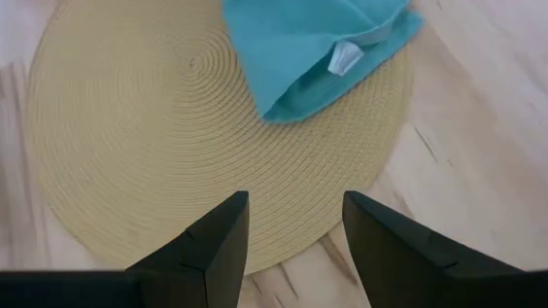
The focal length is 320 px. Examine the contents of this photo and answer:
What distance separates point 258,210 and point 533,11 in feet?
0.85

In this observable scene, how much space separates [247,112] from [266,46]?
0.06 metres

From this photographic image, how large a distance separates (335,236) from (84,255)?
21.9 centimetres

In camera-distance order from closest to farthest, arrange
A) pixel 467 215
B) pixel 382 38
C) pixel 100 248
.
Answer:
1. pixel 467 215
2. pixel 382 38
3. pixel 100 248

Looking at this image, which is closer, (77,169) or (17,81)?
(77,169)

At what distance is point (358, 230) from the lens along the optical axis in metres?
0.09

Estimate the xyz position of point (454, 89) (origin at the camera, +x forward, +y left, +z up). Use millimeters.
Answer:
(240, -137, 49)

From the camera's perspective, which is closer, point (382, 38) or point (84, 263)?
point (382, 38)

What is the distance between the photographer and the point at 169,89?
28.0 cm

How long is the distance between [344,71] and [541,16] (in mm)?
152

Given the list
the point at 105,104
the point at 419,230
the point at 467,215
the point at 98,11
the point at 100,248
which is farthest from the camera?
the point at 98,11

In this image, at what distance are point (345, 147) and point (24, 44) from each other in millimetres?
364

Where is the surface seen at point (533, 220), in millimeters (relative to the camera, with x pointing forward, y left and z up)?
(215, -175, -44)

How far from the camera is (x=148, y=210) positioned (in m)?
0.27

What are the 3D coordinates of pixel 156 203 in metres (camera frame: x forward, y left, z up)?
(0.266, 0.100, -0.042)

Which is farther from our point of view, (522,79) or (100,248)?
(100,248)

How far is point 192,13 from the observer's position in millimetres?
295

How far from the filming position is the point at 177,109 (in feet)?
0.90

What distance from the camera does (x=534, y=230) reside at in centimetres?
21.4

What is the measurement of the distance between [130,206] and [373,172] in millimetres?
205

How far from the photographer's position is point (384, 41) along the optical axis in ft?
0.83

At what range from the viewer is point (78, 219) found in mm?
280

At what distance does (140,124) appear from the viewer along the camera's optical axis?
28.1 centimetres
